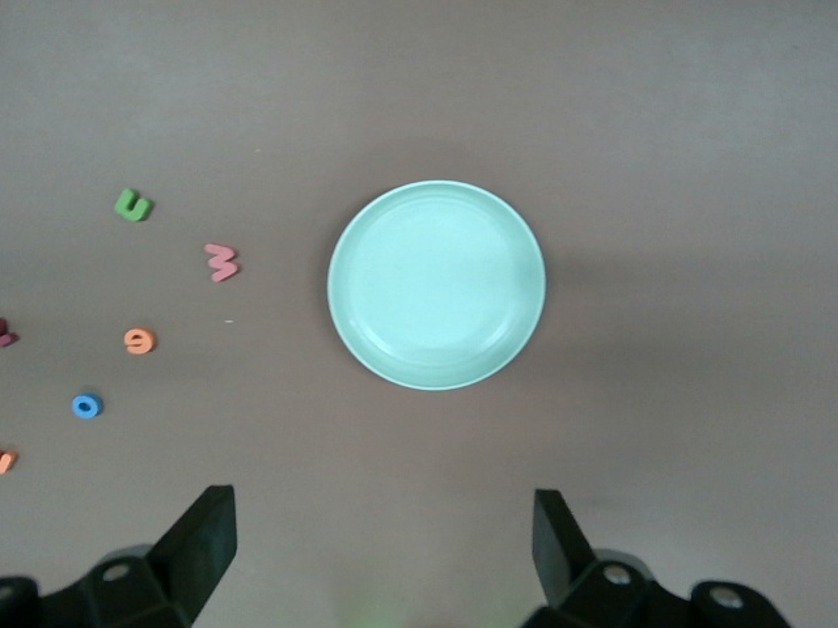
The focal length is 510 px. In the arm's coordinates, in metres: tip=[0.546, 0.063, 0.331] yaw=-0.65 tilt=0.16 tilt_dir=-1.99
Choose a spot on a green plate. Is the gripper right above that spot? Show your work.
Green plate: pixel (435, 284)
Where the gripper would land: (394, 284)
Gap right in the picture: about 0.038 m
Gap up in the picture: about -0.001 m
Picture right, in the arm's axes = (cos(yaw), sin(yaw)) = (cos(-0.65), sin(-0.65)) = (0.796, -0.605)
Picture up, in the arm's axes = (-sin(yaw), cos(yaw)) = (0.605, 0.796)
Move = gap right * picture right + gap up * picture up = 0.038 * (0.796, -0.605) + (-0.001) * (0.605, 0.796) = (0.030, -0.024) m
Target = tip + move = (0.546, 0.063) + (0.030, -0.024) = (0.576, 0.039) m
Length of the move = sqrt(0.030^2 + (-0.024)^2) = 0.038 m
Lined up (within 0.02 m)? 0.038 >= 0.02, so no
